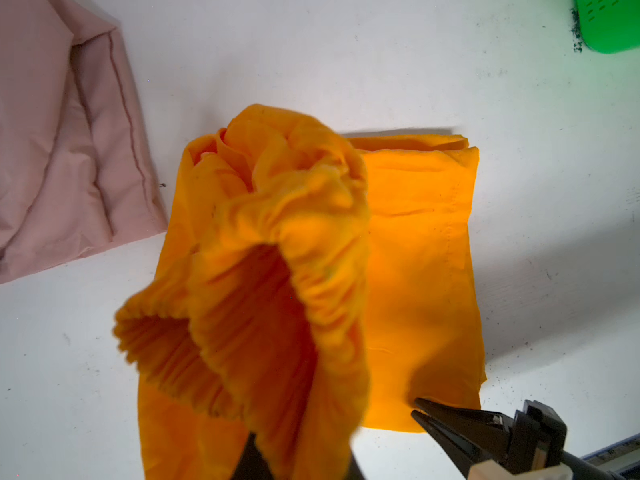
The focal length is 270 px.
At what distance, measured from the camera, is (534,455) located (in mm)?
222

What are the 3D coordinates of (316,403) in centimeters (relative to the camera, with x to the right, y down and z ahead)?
(-0.1, 4.1, 7.3)

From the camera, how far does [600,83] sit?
1.145ft

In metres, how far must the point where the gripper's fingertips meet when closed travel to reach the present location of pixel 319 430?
0.029

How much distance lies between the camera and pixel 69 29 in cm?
21.6

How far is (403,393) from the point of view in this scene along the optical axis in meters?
0.300

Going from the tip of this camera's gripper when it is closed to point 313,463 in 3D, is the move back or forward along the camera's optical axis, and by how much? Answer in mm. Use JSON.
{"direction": "back", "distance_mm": 33}

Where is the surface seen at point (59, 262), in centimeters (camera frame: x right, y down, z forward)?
(-25.5, 2.1, 23.9)

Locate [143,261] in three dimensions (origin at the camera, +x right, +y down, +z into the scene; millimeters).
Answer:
(-184, 20, 264)

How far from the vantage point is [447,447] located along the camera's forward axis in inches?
10.08

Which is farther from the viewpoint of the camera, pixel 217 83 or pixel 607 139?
pixel 607 139

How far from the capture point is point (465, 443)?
25.2 cm

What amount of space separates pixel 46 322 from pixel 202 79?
0.281 metres

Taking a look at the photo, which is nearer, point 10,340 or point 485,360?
point 10,340

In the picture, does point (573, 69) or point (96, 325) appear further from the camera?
point (573, 69)

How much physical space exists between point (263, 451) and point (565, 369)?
17.70 inches

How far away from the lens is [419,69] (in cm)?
30.6

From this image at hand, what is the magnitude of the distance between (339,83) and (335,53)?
0.095 feet

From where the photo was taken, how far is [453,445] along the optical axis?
0.252m

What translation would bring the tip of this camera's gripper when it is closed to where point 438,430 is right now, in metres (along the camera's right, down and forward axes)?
(0.118, 0.116, 0.172)

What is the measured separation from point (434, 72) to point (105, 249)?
0.391 m

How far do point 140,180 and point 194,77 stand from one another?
112 millimetres

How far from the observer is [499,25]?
0.320 metres

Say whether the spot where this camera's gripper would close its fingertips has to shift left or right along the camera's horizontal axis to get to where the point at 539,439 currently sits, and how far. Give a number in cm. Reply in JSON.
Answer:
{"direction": "right", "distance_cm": 17.2}

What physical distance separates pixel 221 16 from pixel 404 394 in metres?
0.413
